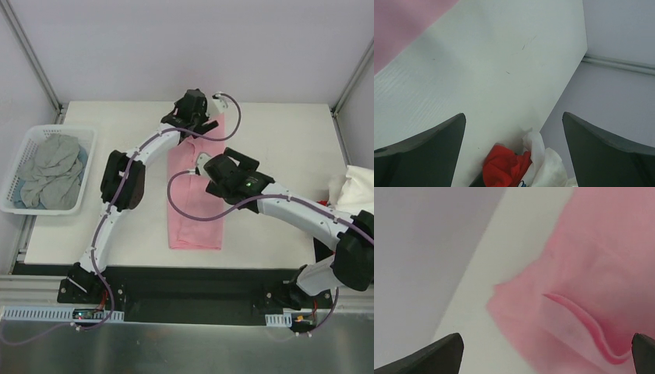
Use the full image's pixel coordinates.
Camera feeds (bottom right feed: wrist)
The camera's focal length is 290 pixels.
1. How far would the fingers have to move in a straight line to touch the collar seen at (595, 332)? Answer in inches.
3.6 in.
